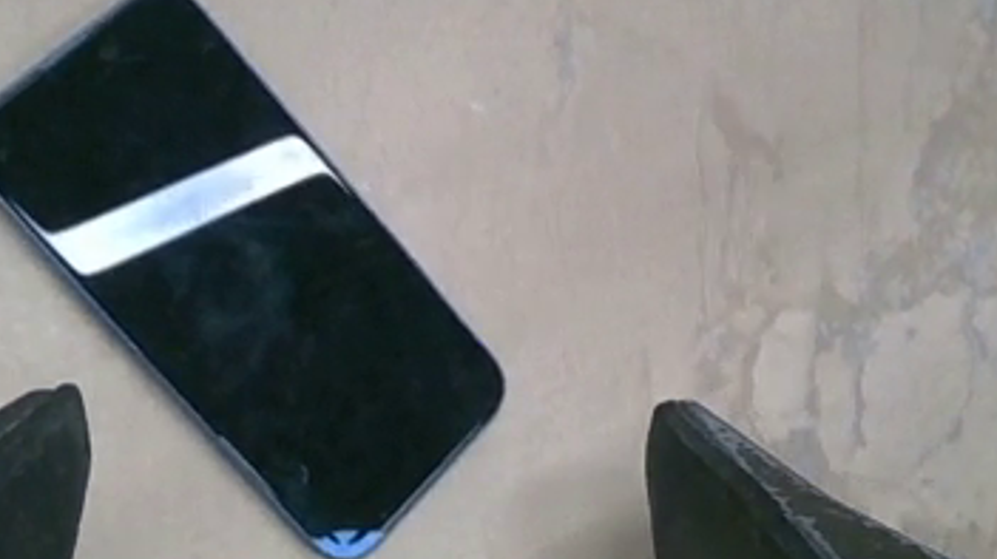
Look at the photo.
What's the physical length of the phone?
Answer:
145 mm
For a two-finger grasp, how wide is the phone?
Answer:
69 mm
Estimate how far from the lens the phone is.
Answer:
303 mm
